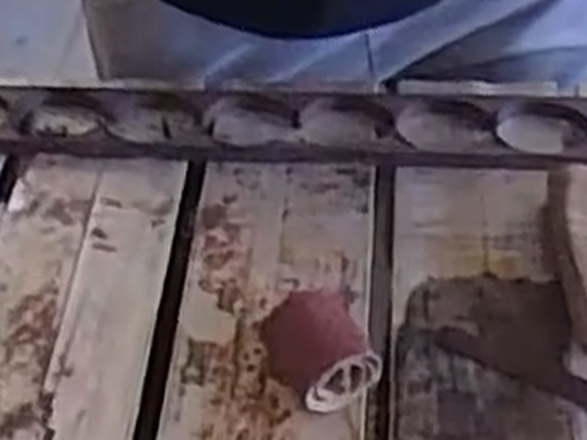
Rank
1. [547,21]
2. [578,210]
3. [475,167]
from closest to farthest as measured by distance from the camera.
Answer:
[578,210], [475,167], [547,21]

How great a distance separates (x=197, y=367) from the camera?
53.1 cm

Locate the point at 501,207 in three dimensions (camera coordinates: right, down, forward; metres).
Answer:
(0.106, -0.007, 0.596)

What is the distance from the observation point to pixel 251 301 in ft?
1.830

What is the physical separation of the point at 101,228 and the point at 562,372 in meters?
0.239

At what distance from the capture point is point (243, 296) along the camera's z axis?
1.835 feet

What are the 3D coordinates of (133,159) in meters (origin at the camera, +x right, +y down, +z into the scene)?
(-0.086, -0.033, 0.631)

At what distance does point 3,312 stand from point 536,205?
0.270 meters

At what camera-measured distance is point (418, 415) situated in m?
0.504

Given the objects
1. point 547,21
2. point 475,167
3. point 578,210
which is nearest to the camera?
point 578,210

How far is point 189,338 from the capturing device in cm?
54.2

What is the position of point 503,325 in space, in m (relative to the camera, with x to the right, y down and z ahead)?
(0.096, 0.048, 0.531)

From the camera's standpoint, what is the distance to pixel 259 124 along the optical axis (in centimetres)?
64.3

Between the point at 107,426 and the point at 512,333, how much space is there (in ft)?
0.608

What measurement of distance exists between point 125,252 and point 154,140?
3.25 inches

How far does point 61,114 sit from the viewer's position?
0.656 m

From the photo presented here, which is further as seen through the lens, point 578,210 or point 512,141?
point 512,141

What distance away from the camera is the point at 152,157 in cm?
63.0

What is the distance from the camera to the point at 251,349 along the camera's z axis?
1.758ft

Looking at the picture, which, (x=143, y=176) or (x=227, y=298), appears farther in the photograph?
(x=143, y=176)

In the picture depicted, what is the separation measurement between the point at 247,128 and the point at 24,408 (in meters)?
0.204

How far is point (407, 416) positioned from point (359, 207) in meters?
0.136
